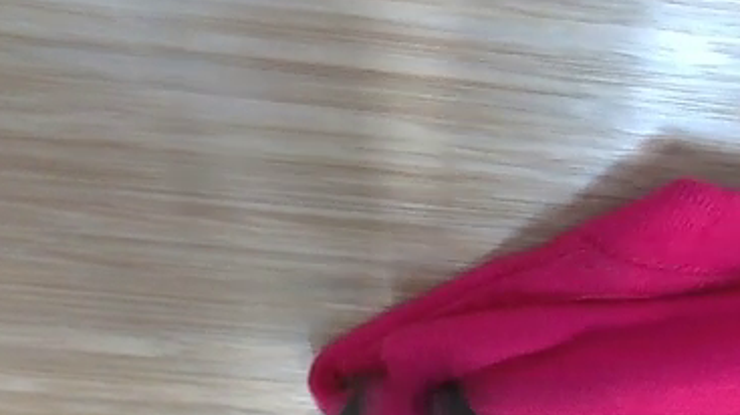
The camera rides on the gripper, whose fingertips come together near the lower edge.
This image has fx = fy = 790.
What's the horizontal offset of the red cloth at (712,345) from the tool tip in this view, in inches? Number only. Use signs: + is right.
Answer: +2.1
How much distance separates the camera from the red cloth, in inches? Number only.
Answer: 5.4
